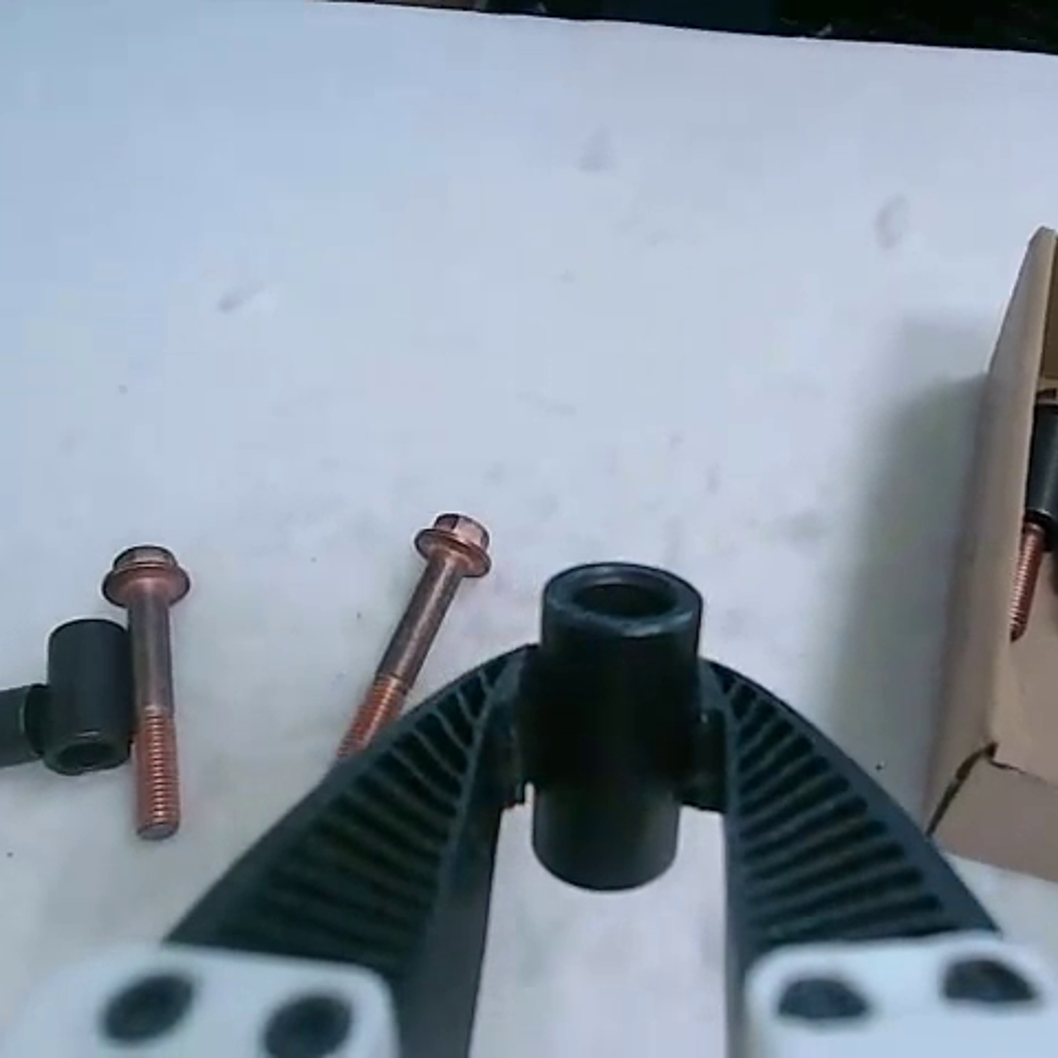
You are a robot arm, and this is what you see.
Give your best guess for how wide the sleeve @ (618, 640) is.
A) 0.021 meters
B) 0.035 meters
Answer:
A
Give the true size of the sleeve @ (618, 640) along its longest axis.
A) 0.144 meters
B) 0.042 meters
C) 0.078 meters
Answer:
B
